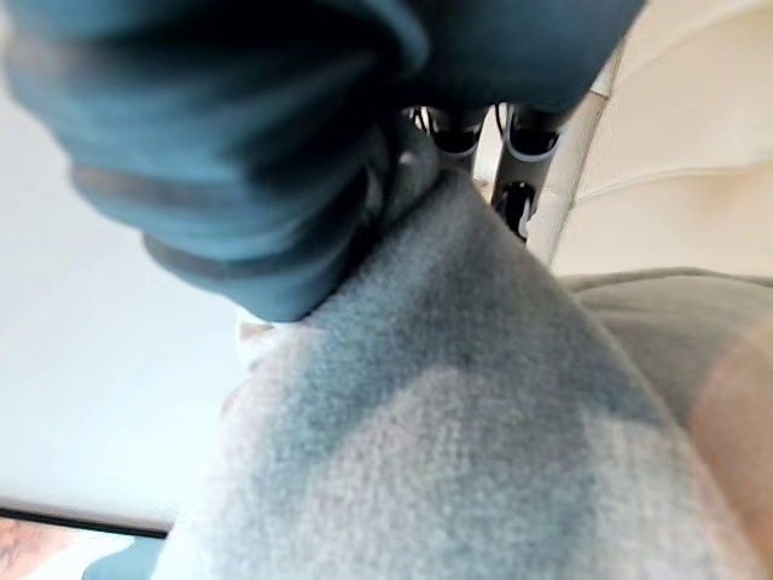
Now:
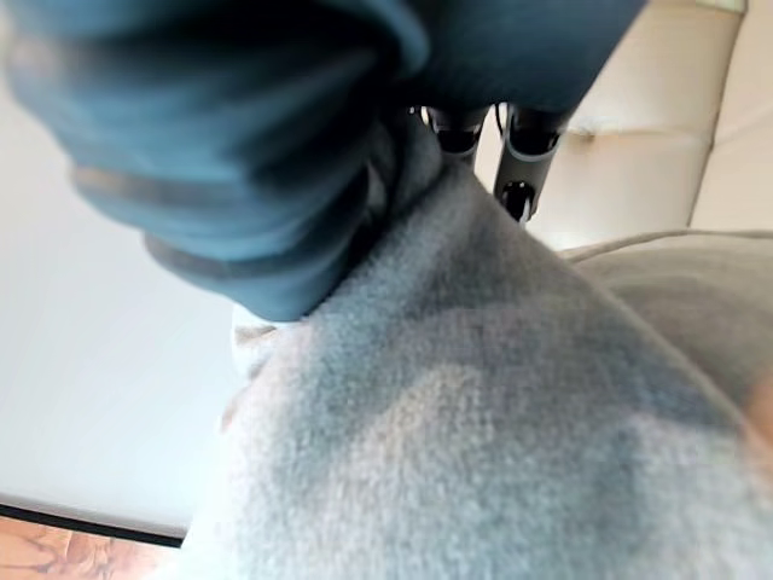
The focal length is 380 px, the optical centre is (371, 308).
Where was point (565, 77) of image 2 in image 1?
on the gripper
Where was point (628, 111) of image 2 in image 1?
hidden
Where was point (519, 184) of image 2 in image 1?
on the gripper
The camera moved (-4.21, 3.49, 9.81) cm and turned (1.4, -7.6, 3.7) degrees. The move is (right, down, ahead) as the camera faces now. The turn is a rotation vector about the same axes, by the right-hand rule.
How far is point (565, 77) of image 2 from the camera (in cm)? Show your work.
Match in image 1: it moves with the camera, so can't triangulate
Depth by eye ~ 7.5 cm
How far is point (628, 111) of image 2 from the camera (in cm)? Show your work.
Match in image 1: hidden, so can't triangulate
Depth by eye ~ 52.8 cm
